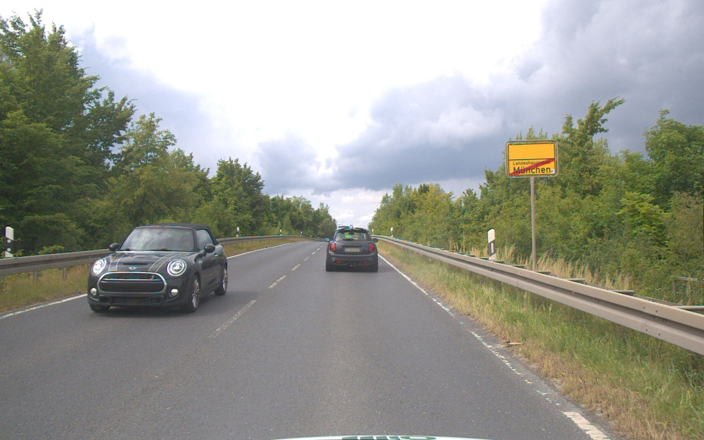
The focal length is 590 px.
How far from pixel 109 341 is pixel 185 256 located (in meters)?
3.28

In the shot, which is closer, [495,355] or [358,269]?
[495,355]

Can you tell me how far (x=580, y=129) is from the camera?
1999 centimetres

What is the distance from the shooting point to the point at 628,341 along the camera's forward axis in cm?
605

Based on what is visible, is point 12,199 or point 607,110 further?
point 607,110

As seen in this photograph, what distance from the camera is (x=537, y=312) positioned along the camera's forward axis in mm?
8876

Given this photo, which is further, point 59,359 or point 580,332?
point 580,332

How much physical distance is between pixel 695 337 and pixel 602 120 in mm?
17012

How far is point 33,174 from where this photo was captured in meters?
19.6

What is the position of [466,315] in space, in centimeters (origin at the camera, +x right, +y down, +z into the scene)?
(181, 157, 983)

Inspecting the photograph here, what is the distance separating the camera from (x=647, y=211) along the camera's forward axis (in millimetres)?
13340

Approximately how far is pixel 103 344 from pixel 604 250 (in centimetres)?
1072

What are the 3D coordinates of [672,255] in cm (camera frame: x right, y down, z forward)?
(435, 52, 818)

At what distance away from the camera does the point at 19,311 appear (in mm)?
10095

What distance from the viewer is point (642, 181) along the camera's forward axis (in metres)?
14.8

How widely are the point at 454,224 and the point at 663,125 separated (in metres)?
13.1

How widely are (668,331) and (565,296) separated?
7.70 feet

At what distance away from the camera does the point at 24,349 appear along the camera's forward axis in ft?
23.3

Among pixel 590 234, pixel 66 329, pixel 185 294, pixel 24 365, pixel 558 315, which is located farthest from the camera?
pixel 590 234

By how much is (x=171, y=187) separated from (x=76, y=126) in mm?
13671

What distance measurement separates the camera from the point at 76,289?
496 inches

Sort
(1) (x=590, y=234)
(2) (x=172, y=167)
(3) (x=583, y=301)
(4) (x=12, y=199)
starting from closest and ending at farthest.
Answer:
1. (3) (x=583, y=301)
2. (1) (x=590, y=234)
3. (4) (x=12, y=199)
4. (2) (x=172, y=167)

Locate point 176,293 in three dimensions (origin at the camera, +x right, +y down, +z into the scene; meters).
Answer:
(-3.14, 1.26, 10.23)
